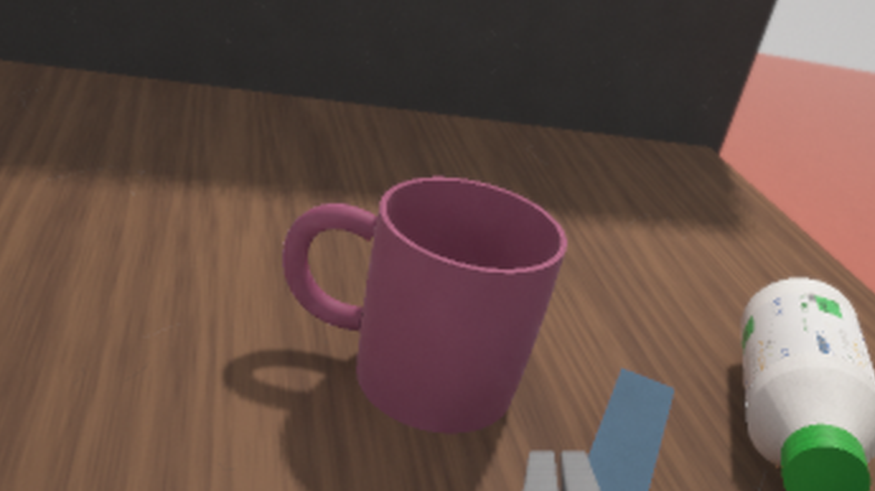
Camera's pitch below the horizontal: 29°
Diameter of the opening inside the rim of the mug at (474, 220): 67 millimetres
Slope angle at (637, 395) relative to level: 0°
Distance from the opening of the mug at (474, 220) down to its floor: 67 millimetres
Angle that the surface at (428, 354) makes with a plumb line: 3°
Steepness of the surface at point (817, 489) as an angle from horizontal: 90°
